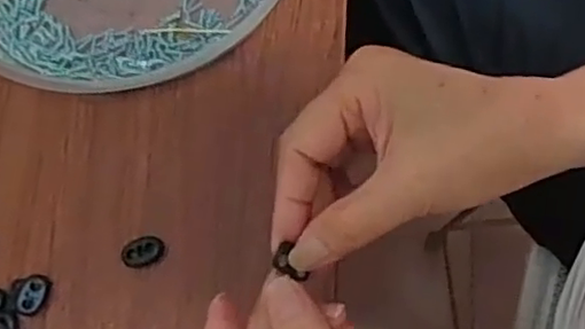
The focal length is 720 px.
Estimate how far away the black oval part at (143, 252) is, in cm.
39.7
